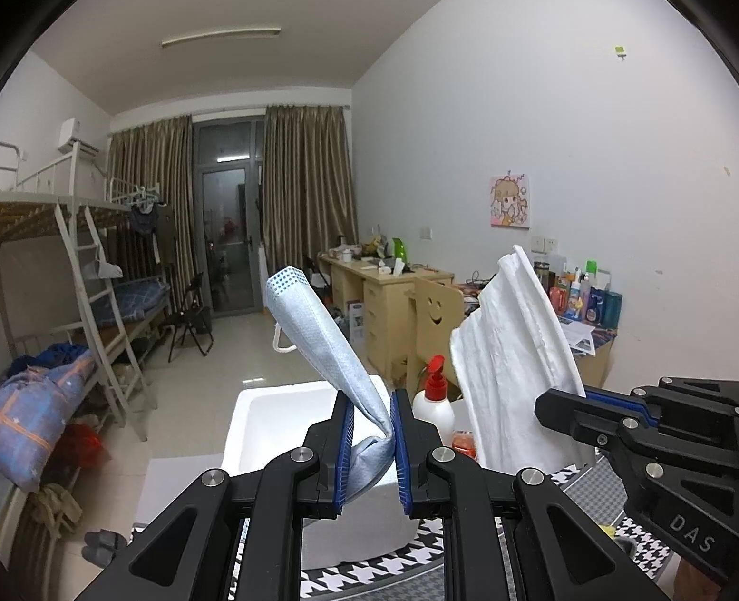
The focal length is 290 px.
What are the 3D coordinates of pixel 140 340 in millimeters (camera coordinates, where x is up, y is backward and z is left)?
(-347, -2239, 2286)

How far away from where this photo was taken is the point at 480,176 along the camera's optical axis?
1.602 metres

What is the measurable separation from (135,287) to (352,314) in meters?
2.508

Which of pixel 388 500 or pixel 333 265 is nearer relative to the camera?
pixel 388 500

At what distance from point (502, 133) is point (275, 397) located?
172.8cm

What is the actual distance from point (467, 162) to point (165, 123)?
3530mm

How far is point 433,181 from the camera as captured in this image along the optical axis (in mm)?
2076

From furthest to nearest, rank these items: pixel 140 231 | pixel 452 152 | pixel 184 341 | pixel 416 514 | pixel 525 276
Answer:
pixel 184 341, pixel 140 231, pixel 452 152, pixel 525 276, pixel 416 514

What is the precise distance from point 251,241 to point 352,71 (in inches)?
99.60

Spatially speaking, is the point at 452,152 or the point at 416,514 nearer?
the point at 416,514

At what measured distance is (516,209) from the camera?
139.0cm

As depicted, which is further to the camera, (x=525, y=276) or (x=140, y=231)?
(x=140, y=231)

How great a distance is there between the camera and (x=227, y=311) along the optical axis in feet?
11.616

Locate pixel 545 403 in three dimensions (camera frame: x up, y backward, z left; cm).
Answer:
(-4.3, -10.3, -7.6)

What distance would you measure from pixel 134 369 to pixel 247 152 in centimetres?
292.0

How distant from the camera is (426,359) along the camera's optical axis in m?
1.379

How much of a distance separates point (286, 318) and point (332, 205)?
371.4cm

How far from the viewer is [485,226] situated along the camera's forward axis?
5.432ft

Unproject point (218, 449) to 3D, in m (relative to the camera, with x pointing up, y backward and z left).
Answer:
(-0.792, -1.282, 0.824)

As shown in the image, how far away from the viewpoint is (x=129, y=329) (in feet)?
6.219

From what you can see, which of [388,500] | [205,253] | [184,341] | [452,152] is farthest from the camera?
[205,253]

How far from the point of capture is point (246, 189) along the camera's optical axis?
3.306m

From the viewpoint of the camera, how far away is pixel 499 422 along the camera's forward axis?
4.85 inches
